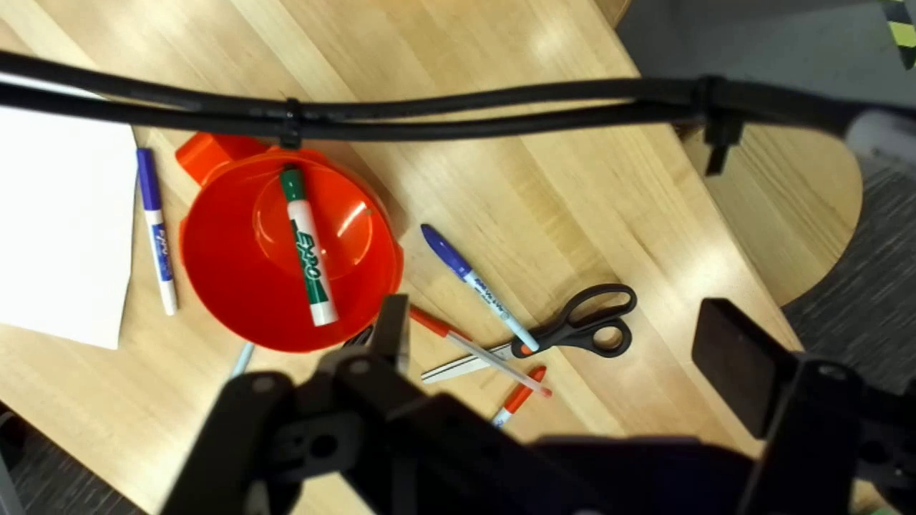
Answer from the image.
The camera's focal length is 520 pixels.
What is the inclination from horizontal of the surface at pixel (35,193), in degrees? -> 2 deg
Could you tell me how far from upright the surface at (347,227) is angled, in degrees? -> 87 deg
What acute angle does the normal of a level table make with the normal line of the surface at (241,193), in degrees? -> 76 deg
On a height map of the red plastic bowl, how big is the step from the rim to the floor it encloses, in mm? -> 73 mm
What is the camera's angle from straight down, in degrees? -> 21 deg
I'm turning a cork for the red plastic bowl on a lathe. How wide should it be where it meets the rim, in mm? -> 130 mm
